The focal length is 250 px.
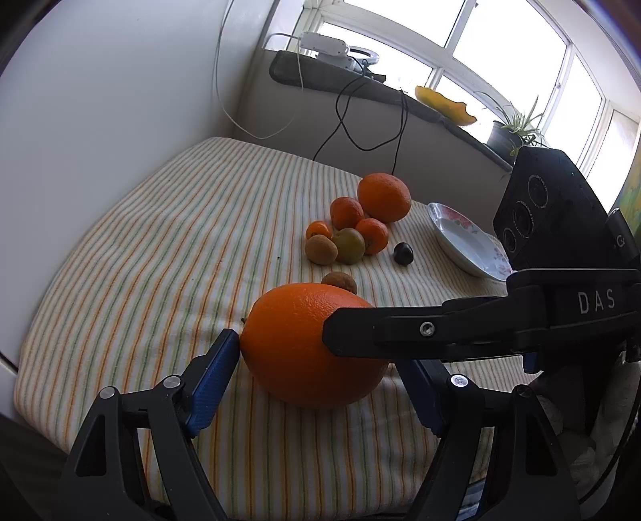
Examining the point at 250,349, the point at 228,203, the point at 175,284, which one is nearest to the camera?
the point at 250,349

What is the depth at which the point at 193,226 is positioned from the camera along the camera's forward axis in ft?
0.621

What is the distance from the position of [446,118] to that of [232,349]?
0.649 meters

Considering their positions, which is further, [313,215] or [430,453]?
[313,215]

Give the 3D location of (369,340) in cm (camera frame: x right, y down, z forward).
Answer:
(1.7, 2.3, 7.2)

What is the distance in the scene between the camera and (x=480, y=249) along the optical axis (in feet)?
1.155

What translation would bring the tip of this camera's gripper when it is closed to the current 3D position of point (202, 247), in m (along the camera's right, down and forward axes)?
(-0.088, -0.049, 0.047)

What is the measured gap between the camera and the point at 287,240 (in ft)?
0.716

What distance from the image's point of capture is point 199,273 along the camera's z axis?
0.159 metres

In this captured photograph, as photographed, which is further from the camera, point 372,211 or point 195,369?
point 372,211

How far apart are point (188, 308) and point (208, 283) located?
0.081 ft

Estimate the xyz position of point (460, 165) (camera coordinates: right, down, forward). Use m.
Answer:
(0.388, -0.271, 0.538)

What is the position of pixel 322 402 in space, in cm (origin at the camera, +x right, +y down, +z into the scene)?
(0.3, 5.5, 9.0)

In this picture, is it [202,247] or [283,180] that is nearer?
[202,247]

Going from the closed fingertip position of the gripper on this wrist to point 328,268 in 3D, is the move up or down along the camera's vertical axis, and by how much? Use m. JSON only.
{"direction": "up", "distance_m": 0.033}

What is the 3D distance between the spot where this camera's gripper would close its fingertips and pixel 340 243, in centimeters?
10.3

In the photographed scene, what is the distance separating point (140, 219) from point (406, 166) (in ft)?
1.918

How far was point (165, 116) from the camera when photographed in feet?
0.688

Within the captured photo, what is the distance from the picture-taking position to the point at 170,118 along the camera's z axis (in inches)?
8.70

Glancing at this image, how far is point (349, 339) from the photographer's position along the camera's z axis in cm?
7.6

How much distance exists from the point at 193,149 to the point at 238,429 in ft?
1.141

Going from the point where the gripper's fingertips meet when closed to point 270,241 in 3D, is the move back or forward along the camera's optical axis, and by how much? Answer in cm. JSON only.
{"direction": "forward", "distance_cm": 7.8}

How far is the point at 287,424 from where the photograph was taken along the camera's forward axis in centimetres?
10.9

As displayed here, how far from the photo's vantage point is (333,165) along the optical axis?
0.563 metres

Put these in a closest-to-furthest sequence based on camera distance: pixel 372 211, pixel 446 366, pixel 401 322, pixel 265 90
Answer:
pixel 401 322, pixel 446 366, pixel 372 211, pixel 265 90

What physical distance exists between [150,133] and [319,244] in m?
0.224

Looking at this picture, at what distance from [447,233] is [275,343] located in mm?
356
